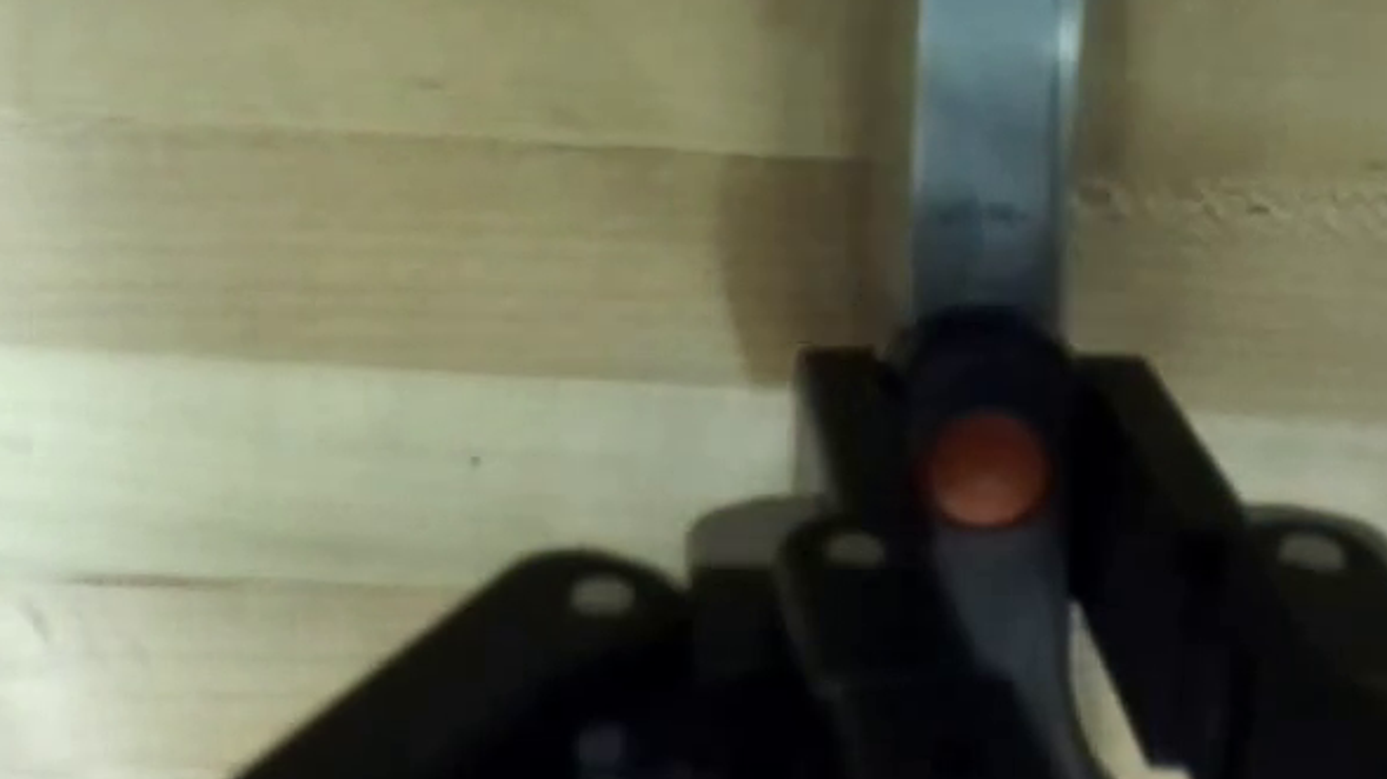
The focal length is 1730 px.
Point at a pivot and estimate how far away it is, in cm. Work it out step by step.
Pixel: (985, 469)
Edges: (987, 410), (987, 528)
Size in the image = 528 - 410 = 118 px
True size: about 1.1 cm
Distance = focal length * true size / size in the image = 1730 * 1.1 / 118 = 16.1 cm
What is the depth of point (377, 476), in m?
0.189
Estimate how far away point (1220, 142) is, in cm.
17.8
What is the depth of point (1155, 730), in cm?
14.3
